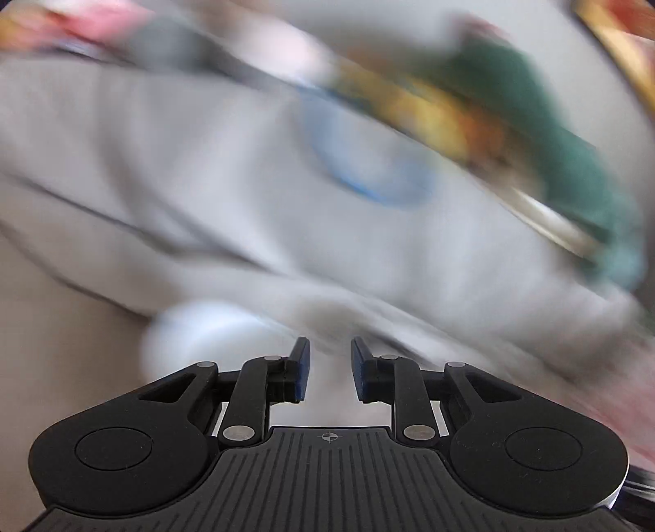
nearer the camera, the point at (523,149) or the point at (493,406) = The point at (493,406)
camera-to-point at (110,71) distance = 0.306 m
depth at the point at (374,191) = 0.409 m
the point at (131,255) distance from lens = 0.380 m
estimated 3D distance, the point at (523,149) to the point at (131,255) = 0.603 m
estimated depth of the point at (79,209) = 0.393 m
